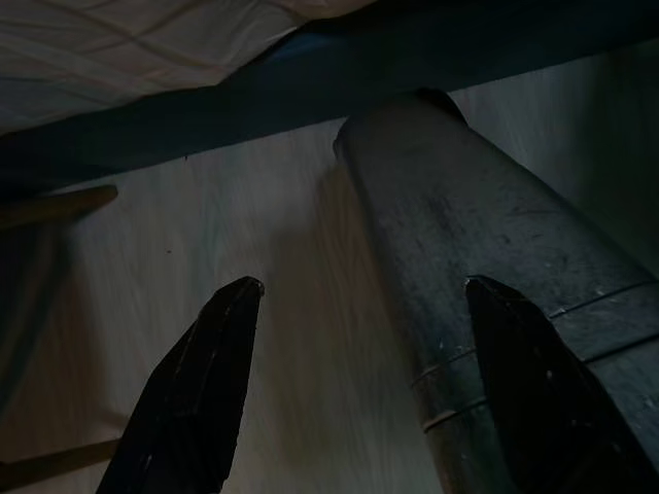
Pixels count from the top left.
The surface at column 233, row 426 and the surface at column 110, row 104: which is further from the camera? surface at column 110, row 104
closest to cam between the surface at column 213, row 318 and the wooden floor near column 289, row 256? surface at column 213, row 318
